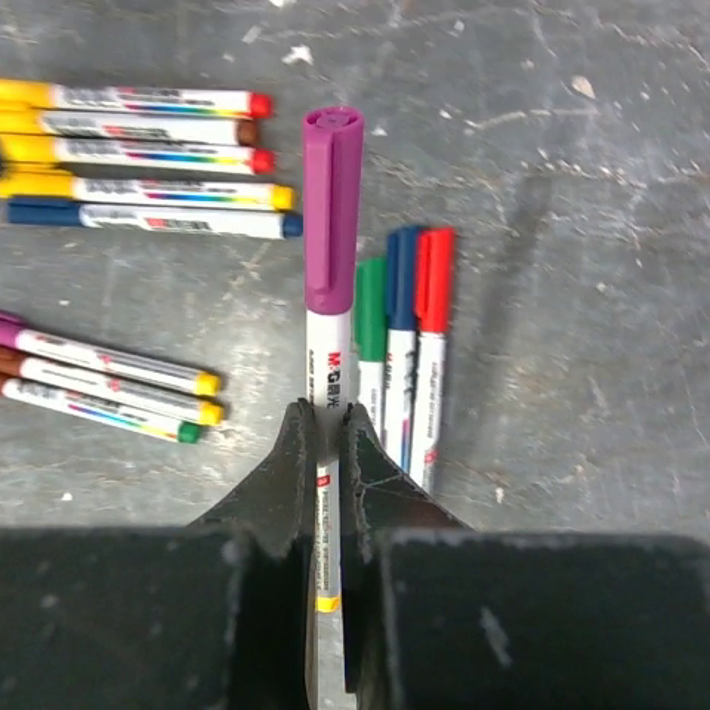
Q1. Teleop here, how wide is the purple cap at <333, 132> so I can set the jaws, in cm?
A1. 1 cm

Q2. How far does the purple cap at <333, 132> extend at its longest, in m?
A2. 0.04 m

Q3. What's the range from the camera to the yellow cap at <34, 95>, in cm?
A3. 25 cm

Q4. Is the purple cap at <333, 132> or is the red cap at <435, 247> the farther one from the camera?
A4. the red cap

